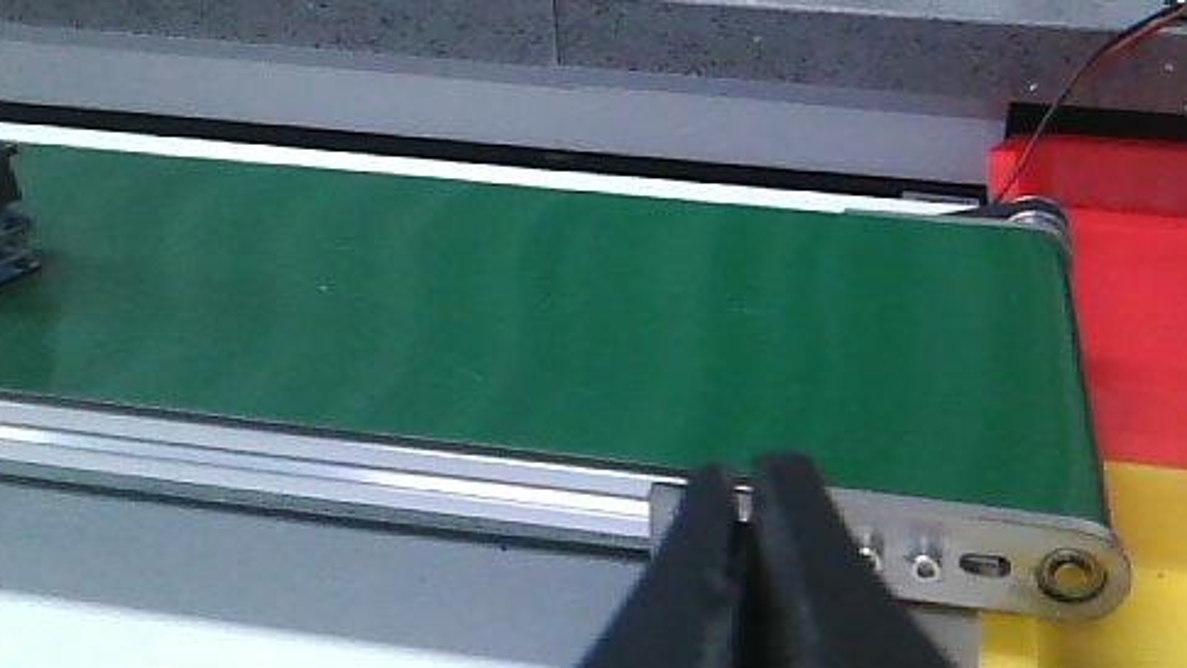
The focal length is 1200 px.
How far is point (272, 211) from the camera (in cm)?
41.9
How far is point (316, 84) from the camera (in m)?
0.64
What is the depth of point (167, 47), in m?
0.64
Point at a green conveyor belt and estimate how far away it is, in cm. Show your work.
Position in the image: (591, 326)
Endpoints: (44, 254), (1080, 376)
Size in pixels = √((1080 - 44)² + (376 - 254)²) = 1043 px
True size ≈ 32.3 cm
Distance from the camera = focal length × true size / size in pixels = 1200 × 32.3 / 1043 = 37.2 cm
